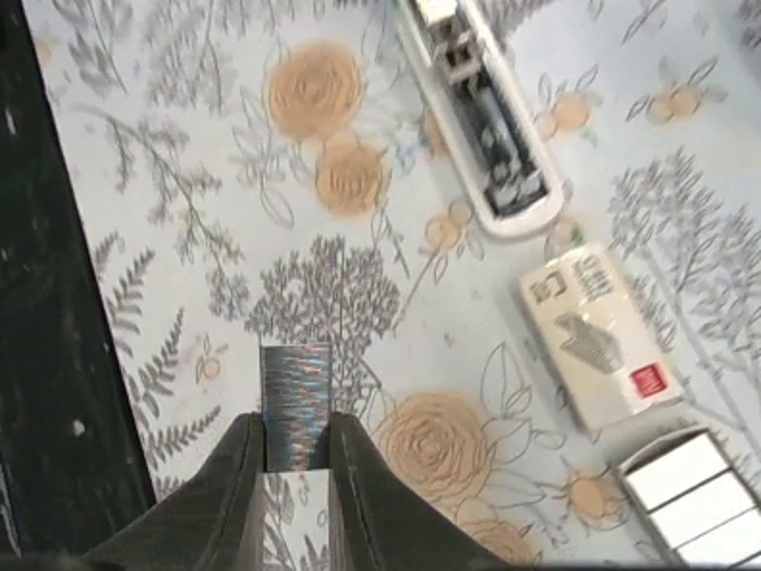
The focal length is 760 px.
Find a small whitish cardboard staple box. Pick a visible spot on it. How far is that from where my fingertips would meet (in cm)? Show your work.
Where the fingertips would meet: at (299, 430), depth ≈ 14.9 cm
Small whitish cardboard staple box: at (602, 348), depth ≈ 23.1 cm
Ahead = object depth − fingertip depth = 23.1 − 14.9 = 8.2 cm
Right of the fingertips ≈ 9.2 cm
Down from the fingertips ≈ -1.4 cm
Distance = √(ahead² + right² + down²) = √(8.2² + 9.2² + (-1.4)²) = 12.4 cm
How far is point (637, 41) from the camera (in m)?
0.260
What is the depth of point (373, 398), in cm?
27.2
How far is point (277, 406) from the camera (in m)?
0.141
